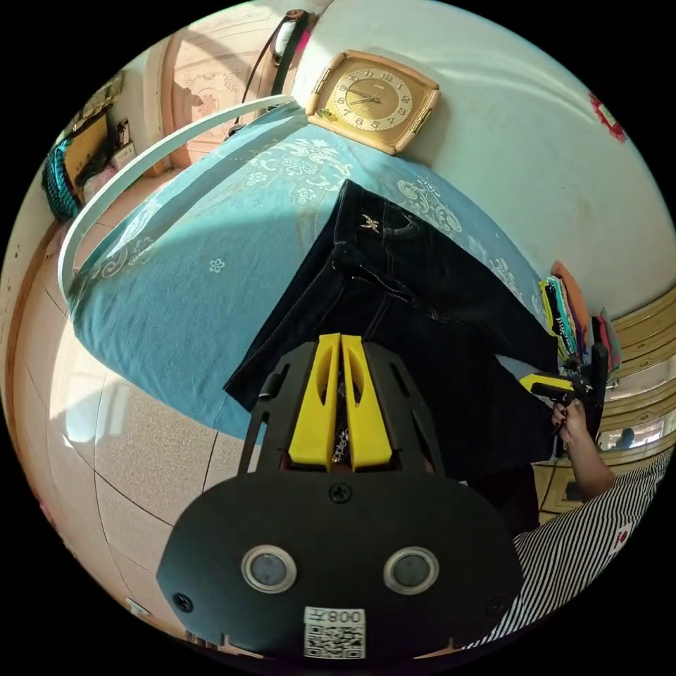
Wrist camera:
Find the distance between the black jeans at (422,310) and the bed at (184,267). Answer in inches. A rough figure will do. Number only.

16

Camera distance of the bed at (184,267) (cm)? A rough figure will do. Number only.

24

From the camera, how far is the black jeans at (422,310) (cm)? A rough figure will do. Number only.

34

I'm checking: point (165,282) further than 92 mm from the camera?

Yes.

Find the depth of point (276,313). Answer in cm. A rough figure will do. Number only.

27

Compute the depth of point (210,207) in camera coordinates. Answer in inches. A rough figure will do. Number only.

11

